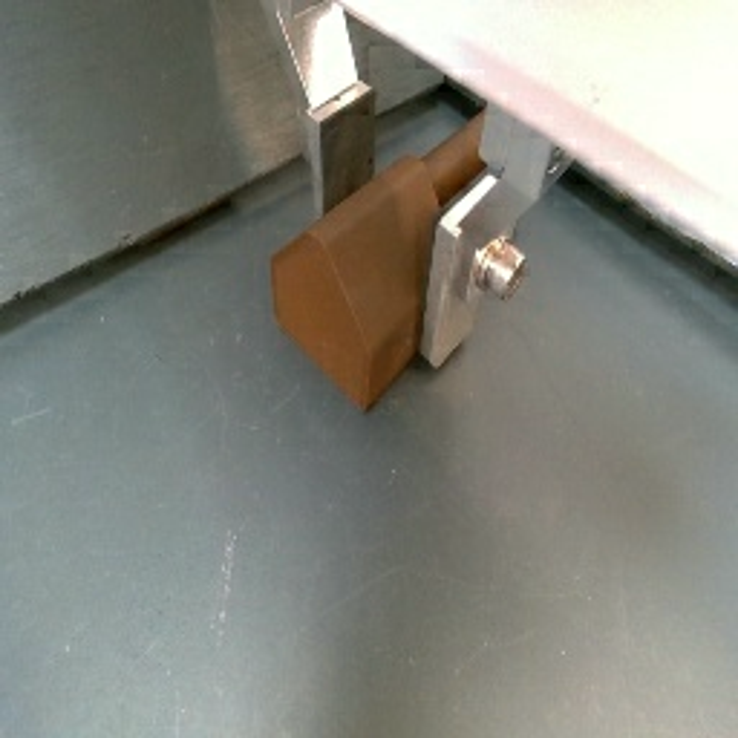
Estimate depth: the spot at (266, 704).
~3.7 inches
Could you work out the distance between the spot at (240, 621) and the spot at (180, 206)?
~4.3 inches
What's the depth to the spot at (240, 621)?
~4.0 inches
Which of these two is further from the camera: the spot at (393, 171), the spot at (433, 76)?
the spot at (433, 76)
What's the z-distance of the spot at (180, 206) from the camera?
~6.2 inches
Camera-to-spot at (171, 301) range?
~5.9 inches
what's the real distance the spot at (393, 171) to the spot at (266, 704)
~4.3 inches
